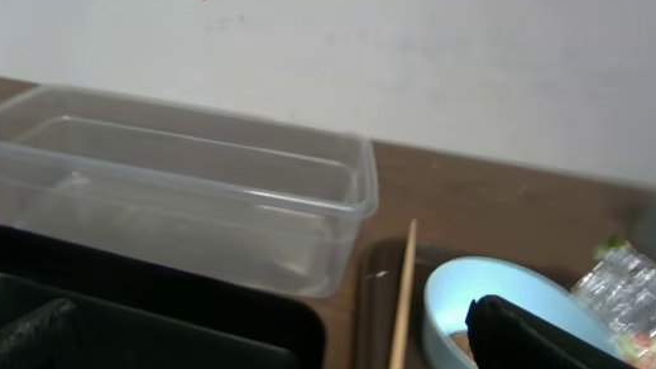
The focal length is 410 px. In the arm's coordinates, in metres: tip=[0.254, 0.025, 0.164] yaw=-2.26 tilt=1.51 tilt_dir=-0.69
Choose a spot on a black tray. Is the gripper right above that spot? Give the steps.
Black tray: pixel (188, 336)
Going straight down, the gripper lands: below the picture
Error right in the picture ≈ -0.038 m
Error up in the picture ≈ 0.124 m
Picture right, in the arm's axes = (cos(yaw), sin(yaw)) = (cos(-2.26), sin(-2.26)) = (-0.636, -0.772)
Picture up, in the arm's axes = (-sin(yaw), cos(yaw)) = (0.772, -0.636)
Move = error right × picture right + error up × picture up = -0.038 × (-0.636, -0.772) + 0.124 × (0.772, -0.636) = (0.120, -0.050) m
New position = tip + move = (0.254, 0.025) + (0.120, -0.050) = (0.374, -0.025) m
Length of the move = √(0.120² + (-0.050)²) = 0.130 m
Lined up (within 0.02 m)? 0.130 ≥ 0.02, so no
